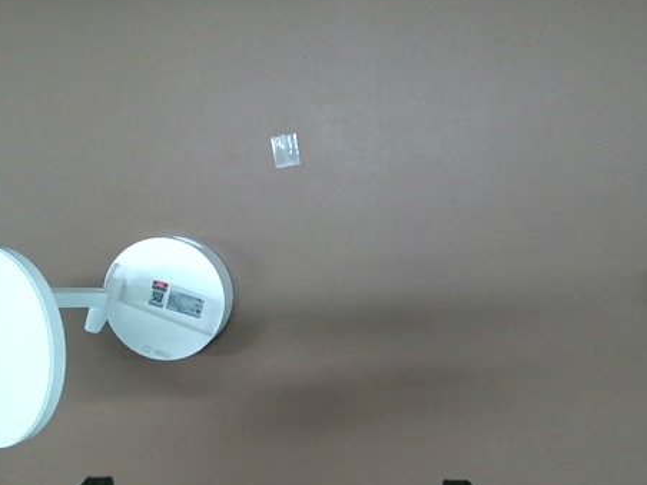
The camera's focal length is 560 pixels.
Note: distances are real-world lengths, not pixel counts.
Point (483,25) and point (586,256) sit about 23.4 centimeters from each other.
In camera coordinates, point (586,256) has a depth of 52.5 centimeters.
The actual distance between point (278,142) and point (92,481) is close to 42.4 centimeters.
